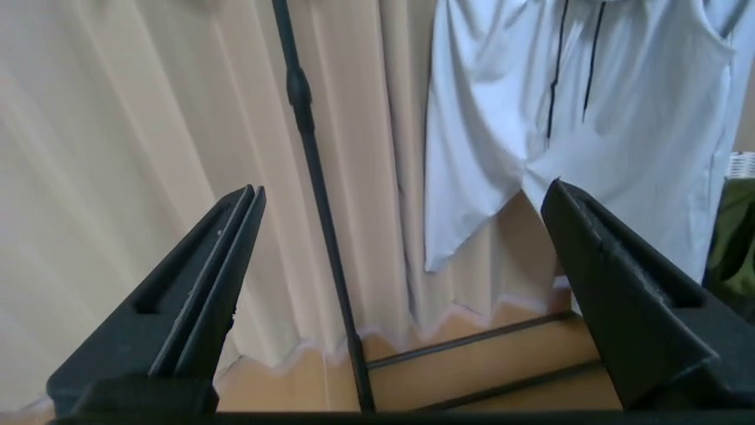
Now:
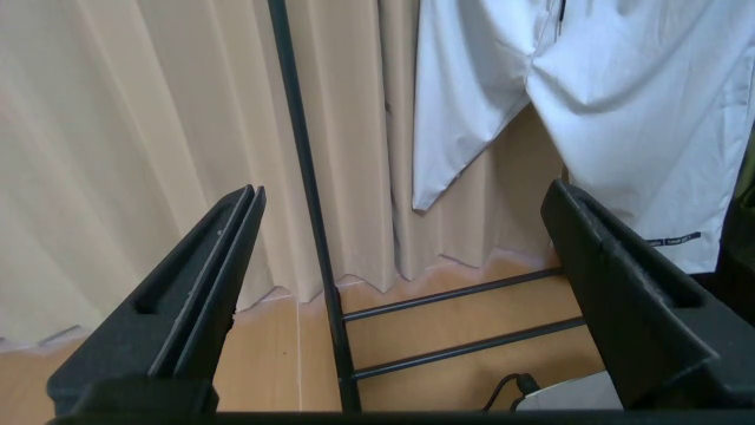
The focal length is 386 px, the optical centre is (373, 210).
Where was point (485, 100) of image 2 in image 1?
[487, 182]
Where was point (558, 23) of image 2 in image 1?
[546, 138]
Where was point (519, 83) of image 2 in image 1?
[515, 179]
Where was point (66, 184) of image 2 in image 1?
[126, 273]
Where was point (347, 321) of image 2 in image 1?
[369, 369]
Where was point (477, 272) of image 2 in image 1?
[485, 318]
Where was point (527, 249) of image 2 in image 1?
[532, 295]
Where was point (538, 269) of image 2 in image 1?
[543, 314]
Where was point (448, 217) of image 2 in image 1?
[458, 272]
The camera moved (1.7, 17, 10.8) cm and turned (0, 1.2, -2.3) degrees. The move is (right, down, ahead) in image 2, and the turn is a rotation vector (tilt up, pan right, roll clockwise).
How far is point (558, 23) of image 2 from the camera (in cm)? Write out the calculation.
In image 1: (546, 138)
Lens distortion: small
Corrected for the turn = (546, 138) rotated by (0, -1.2, 2.3) degrees = (539, 145)
Parallax in y = 145 − 23 = 122 px
Pixels from centre = 145 − 210 = -65 px
Depth = (focal length × move down − pixels from centre × move ahead) ÷ parallax = (386 × 17 − (-65) × 10.8) ÷ 122 = (6562 − (-702)) ÷ 122 = 7264 ÷ 122 = 59.5 cm
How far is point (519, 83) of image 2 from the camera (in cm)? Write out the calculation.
In image 1: (515, 179)
Lens distortion: small
Corrected for the turn = (515, 179) rotated by (0, -1.2, 2.3) degrees = (507, 185)
Parallax in y = 185 − 83 = 102 px
Pixels from centre = 185 − 210 = -25 px
Depth = (focal length × move down − pixels from centre × move ahead) ÷ parallax = (386 × 17 − (-25) × 10.8) ÷ 102 = (6562 − (-270)) ÷ 102 = 6832 ÷ 102 = 67.0 cm
